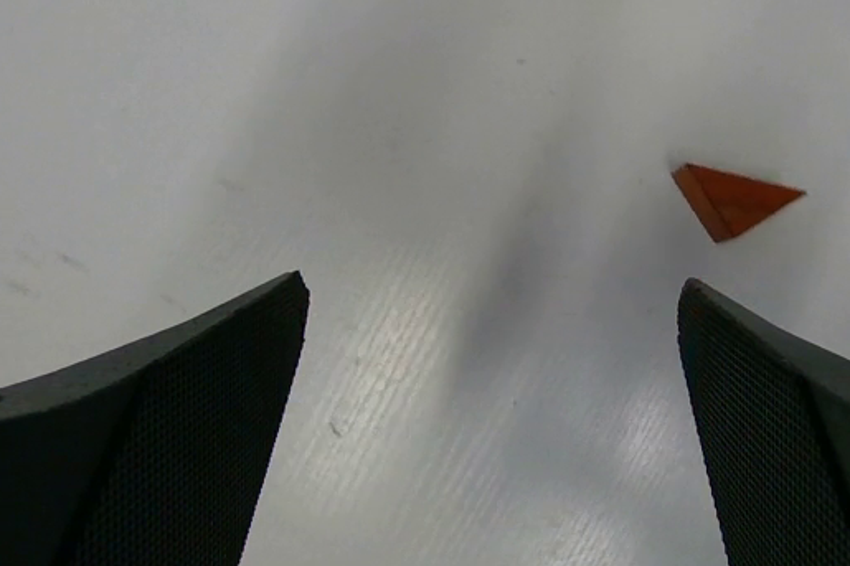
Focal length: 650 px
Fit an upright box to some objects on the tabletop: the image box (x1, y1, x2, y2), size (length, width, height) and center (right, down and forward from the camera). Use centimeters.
red triangular block: [672, 165, 805, 243], [6.1, 3.1, 1.6], [14.7, -3.4, 29.1] cm

